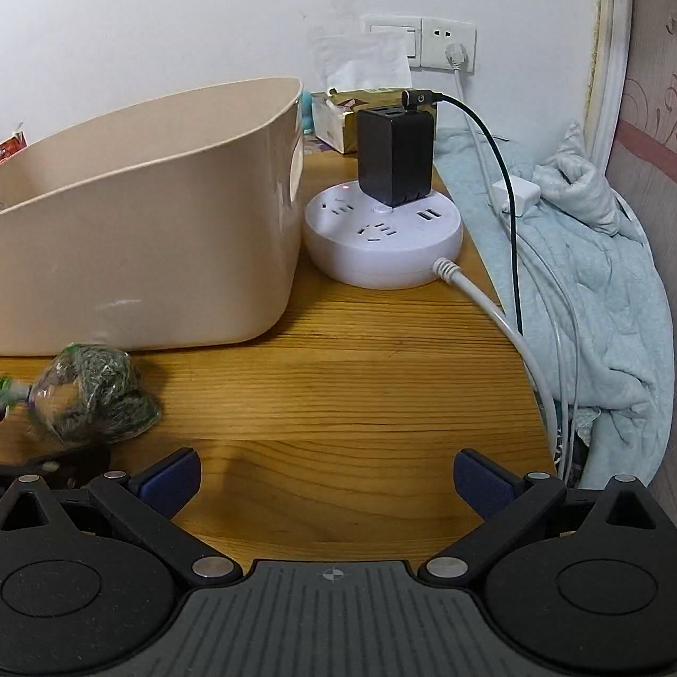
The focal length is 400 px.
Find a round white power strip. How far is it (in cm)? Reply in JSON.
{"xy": [369, 244], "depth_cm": 23.8}
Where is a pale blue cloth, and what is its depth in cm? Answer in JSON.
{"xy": [611, 280], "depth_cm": 39.5}
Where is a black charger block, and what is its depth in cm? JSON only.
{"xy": [393, 136], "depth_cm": 22.7}
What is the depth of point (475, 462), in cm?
11.6
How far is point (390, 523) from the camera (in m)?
0.157
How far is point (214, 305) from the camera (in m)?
0.192
